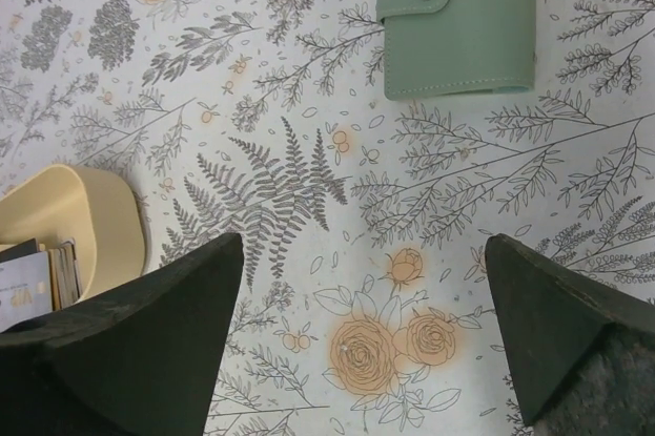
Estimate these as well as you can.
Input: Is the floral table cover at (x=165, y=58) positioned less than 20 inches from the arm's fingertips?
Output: Yes.
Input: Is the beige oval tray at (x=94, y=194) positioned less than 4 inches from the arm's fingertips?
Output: No.
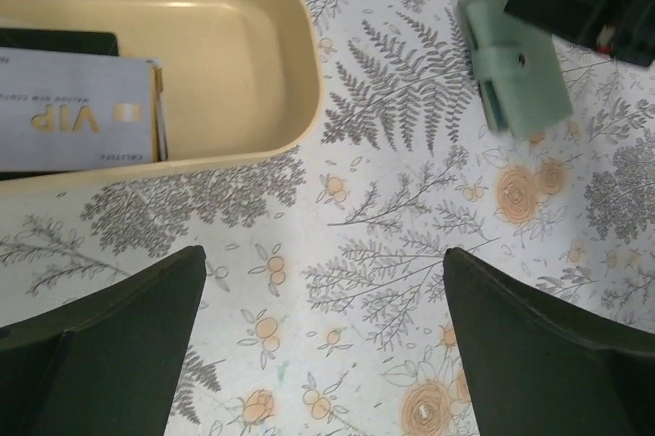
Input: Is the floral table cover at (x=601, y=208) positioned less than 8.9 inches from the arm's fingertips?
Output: No.
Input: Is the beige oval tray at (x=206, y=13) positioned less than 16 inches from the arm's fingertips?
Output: Yes.
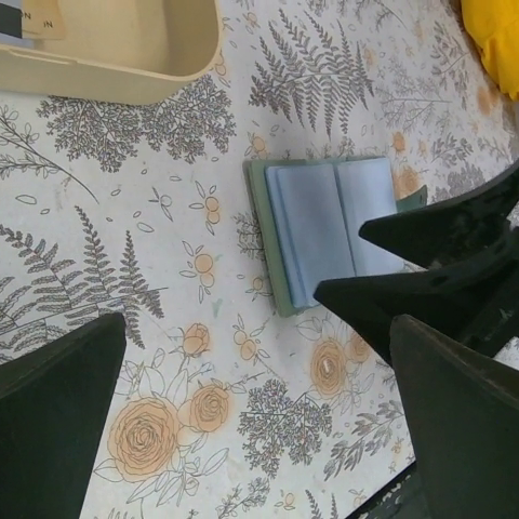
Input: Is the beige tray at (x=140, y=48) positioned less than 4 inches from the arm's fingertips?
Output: No.
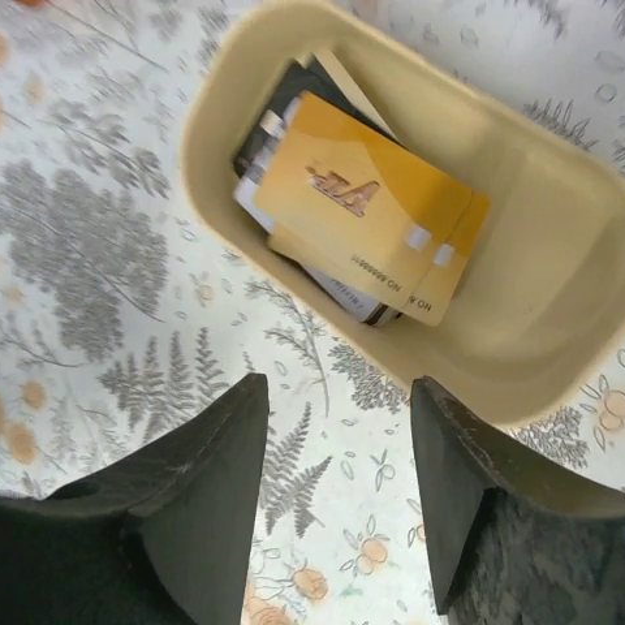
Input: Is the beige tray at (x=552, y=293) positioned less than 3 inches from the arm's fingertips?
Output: No.
